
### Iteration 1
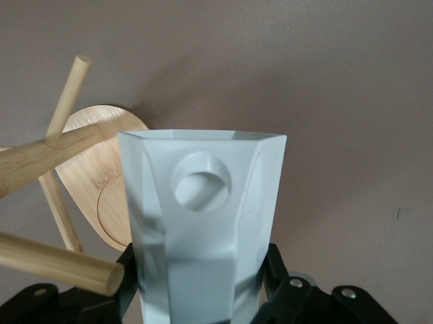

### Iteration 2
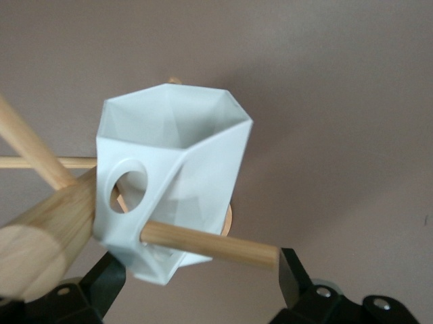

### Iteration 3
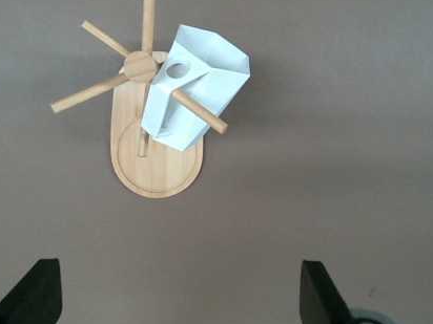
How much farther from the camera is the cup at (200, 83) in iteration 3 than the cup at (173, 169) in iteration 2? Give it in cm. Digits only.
24.7
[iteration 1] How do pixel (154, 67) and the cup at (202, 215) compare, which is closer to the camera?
cup at (202, 215)
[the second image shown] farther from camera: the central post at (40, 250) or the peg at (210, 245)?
peg
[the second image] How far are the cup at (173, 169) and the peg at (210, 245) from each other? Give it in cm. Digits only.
3.5
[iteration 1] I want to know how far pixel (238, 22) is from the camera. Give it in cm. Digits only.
33.4
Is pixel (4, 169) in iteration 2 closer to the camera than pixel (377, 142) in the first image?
yes
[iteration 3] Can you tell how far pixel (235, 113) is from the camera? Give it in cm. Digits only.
62.2
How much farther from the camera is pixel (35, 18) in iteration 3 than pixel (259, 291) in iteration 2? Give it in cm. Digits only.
13.1
